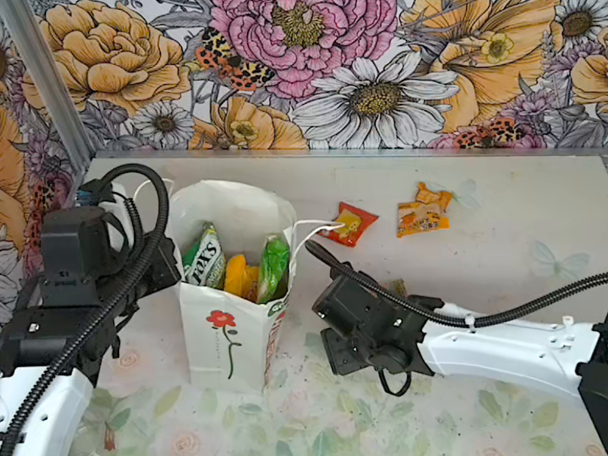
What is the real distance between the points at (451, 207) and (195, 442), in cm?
62.3
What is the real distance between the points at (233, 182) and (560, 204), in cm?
69.2
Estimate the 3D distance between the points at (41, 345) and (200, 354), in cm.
34.5
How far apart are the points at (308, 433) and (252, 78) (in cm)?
65.8
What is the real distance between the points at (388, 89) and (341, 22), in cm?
17.6
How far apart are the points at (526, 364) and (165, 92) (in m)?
0.89
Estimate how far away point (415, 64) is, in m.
1.10
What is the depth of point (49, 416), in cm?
45.5
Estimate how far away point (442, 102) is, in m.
1.18
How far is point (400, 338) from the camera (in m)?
0.62
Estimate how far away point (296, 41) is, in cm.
105.5
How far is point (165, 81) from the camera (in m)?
1.12
